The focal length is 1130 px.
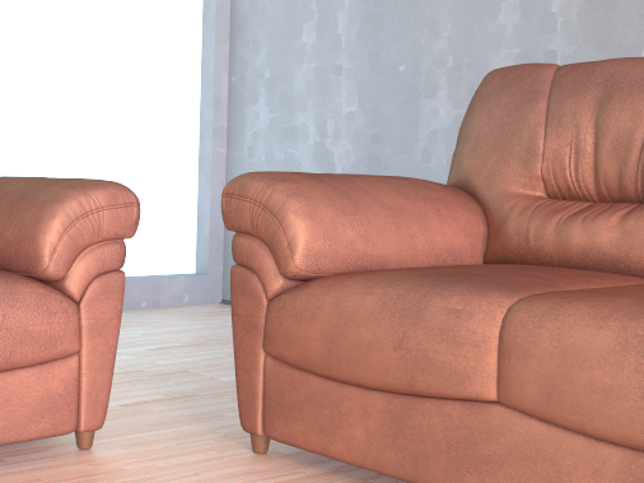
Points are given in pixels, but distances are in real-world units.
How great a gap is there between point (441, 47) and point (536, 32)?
0.43 meters

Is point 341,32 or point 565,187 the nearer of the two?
point 565,187

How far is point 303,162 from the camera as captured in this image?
196 inches

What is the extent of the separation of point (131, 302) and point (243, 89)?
112cm

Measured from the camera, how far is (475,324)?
6.99 ft

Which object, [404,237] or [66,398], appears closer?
[66,398]

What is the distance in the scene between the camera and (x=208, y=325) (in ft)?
15.2

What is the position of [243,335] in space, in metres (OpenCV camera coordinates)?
(-0.18, 0.22, 2.61)

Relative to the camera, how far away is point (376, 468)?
2.33 metres

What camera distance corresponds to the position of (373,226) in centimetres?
264

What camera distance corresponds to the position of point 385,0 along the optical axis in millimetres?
4618

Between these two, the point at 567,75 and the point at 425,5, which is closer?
the point at 567,75

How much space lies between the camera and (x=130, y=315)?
4849 mm

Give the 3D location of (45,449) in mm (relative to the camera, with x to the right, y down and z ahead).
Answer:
(-640, 481, 2569)

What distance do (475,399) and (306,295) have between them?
18.7 inches

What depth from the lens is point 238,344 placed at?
262 cm

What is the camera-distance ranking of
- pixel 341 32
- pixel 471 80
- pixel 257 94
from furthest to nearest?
pixel 257 94, pixel 341 32, pixel 471 80

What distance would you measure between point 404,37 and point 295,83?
64cm

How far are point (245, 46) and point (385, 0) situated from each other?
2.88 feet

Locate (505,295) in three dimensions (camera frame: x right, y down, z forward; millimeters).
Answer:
(342, 100, 2157)

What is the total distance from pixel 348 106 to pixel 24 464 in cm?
268

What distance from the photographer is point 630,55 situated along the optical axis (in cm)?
385

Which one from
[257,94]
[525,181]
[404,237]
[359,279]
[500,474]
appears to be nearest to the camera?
[500,474]
